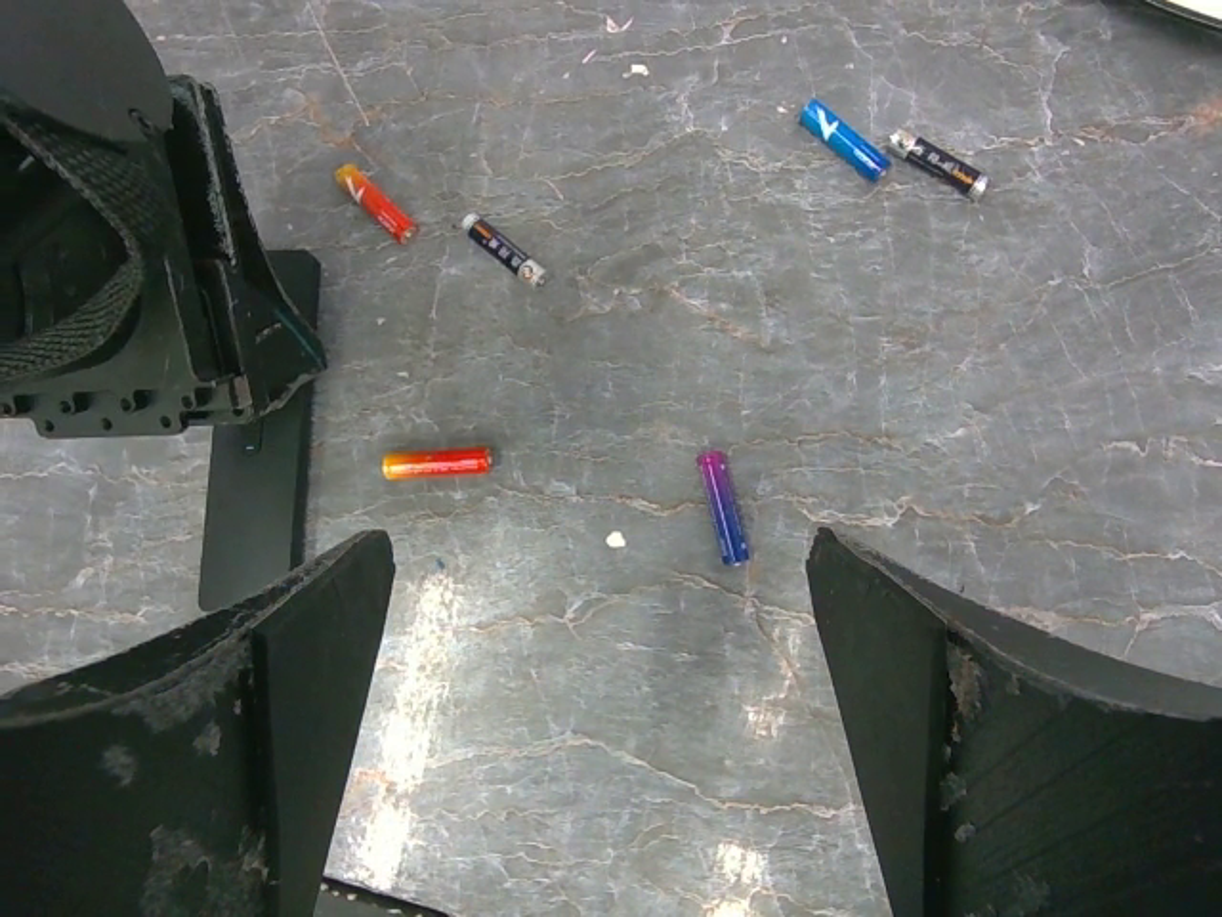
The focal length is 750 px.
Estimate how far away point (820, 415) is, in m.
0.292
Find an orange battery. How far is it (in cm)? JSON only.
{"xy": [350, 176], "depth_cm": 31.6}
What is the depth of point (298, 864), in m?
0.106
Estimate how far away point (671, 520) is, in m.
0.291
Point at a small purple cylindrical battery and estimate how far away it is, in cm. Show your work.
Pixel: (715, 469)
Edges: (709, 451), (737, 564)
Apparent span = √((737 − 709)² + (564 − 451)²) = 116 px
True span ≈ 4.4 cm
Depth = focal length × true span / apparent span = 750 × 4.4 / 116 = 28.4 cm
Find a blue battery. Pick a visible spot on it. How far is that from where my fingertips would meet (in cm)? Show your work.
Where the fingertips would meet: at (596, 551), depth ≈ 14.9 cm
Blue battery: at (816, 119), depth ≈ 30.2 cm
Ahead = object depth − fingertip depth = 30.2 − 14.9 = 15.3 cm
Right of the fingertips ≈ 8.7 cm
Down from the fingertips ≈ -15.6 cm
Straight-line distance = √(ahead² + right² + down²) = √(15.3² + 8.7² + (-15.6)²) = 23.5 cm
